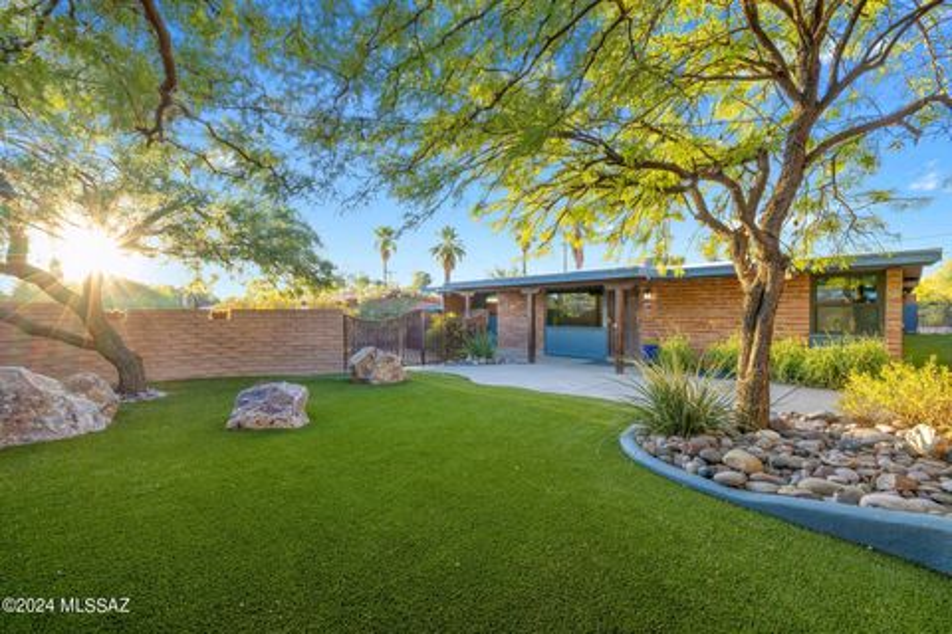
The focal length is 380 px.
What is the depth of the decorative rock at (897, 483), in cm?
273.2
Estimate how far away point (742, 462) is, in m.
3.16
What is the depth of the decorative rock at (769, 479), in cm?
299.0
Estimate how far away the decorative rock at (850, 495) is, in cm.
256.6
